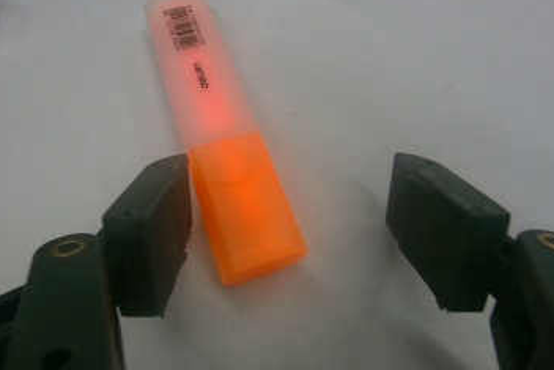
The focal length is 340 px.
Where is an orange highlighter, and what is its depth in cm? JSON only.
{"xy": [255, 238], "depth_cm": 9.0}
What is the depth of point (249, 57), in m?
0.14
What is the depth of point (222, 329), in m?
0.09
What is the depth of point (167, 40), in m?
0.12
